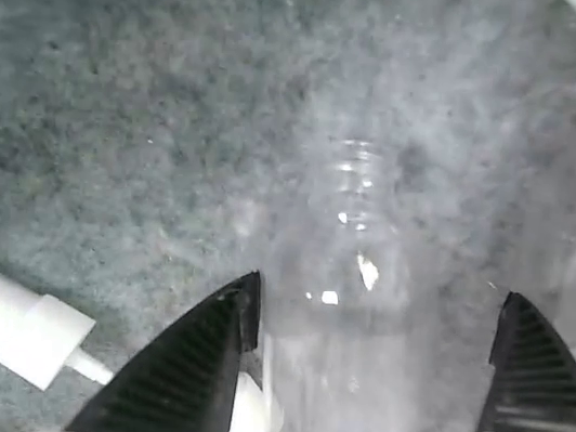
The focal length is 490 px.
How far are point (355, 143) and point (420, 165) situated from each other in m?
0.019

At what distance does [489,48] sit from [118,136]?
99 mm

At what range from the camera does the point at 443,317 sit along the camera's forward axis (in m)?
0.158

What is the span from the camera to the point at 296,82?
12.6 centimetres

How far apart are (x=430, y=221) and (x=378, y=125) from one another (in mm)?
34

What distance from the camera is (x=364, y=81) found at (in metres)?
0.125

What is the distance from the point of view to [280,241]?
0.141 metres

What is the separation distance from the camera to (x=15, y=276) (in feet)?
0.506

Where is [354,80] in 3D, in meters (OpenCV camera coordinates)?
(0.017, -0.035, 0.125)

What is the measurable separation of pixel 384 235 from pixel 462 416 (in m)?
0.084

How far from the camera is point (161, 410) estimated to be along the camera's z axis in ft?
0.289

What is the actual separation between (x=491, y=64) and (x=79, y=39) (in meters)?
0.103

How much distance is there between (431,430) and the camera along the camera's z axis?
18.0cm

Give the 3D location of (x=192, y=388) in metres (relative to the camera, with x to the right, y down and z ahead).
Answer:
(-0.018, 0.033, 0.096)

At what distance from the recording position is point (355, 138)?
132 millimetres

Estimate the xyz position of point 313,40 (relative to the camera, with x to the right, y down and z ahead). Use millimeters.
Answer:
(6, -43, 121)

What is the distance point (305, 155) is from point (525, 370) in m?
0.074

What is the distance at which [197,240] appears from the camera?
14.7 cm
